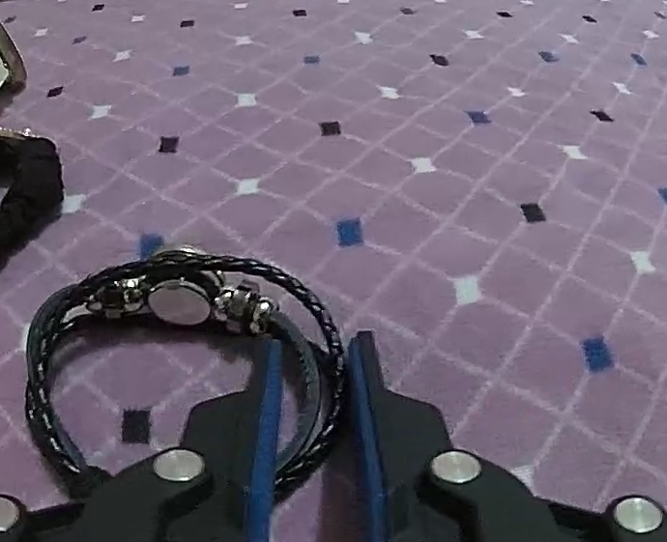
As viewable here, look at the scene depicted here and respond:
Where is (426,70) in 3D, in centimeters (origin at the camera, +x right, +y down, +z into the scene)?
(3.7, -7.9, 22.5)

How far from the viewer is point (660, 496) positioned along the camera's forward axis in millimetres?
106

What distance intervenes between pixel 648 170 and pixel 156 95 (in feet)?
0.580

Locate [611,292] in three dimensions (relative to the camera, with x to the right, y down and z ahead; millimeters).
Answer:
(71, 7, 142)

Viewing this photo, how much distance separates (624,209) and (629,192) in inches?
0.40

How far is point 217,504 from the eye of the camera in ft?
0.251

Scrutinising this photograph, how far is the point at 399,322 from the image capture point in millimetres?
137

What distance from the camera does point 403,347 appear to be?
0.434 feet

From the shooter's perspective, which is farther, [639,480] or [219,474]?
[639,480]

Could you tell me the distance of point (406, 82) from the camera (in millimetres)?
216

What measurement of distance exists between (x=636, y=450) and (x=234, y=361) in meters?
0.090

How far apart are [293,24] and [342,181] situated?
0.393ft

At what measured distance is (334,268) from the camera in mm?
148

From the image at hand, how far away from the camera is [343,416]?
119mm

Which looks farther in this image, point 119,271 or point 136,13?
point 136,13

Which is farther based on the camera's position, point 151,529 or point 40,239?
point 40,239

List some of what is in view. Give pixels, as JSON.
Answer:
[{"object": "black braided bracelet", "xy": [178, 312]}]

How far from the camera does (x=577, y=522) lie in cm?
7.3
